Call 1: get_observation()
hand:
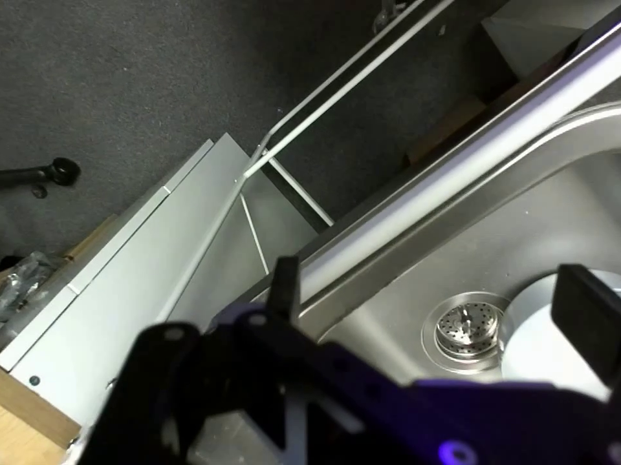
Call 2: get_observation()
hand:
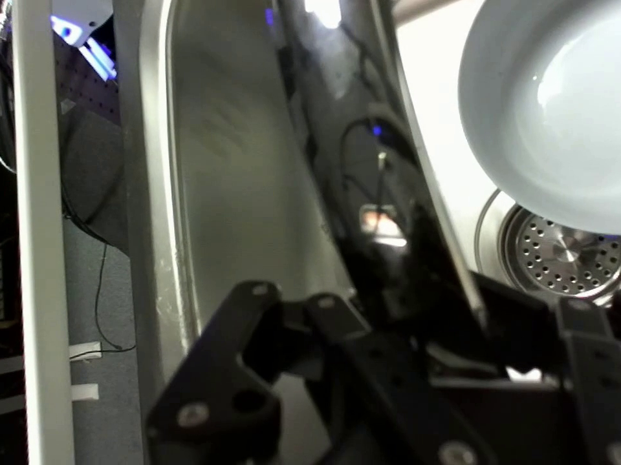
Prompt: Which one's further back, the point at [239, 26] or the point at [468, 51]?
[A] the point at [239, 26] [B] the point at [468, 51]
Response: [A] the point at [239, 26]

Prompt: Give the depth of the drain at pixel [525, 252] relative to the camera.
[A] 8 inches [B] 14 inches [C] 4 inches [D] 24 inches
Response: [B] 14 inches

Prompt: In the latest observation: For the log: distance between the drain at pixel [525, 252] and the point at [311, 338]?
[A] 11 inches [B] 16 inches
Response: [A] 11 inches

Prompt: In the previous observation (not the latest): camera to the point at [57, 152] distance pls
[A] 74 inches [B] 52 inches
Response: [B] 52 inches

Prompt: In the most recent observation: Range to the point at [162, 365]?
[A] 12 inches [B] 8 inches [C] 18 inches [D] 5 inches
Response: [A] 12 inches

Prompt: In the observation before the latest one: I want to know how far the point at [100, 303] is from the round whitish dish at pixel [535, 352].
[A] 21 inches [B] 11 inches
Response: [A] 21 inches

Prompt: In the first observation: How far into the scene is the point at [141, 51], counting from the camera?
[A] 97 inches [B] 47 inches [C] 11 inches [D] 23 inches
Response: [B] 47 inches

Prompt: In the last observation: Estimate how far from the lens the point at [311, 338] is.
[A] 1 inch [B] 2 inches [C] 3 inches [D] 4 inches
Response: [D] 4 inches

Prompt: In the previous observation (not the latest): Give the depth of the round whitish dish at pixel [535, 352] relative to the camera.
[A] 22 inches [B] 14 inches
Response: [A] 22 inches

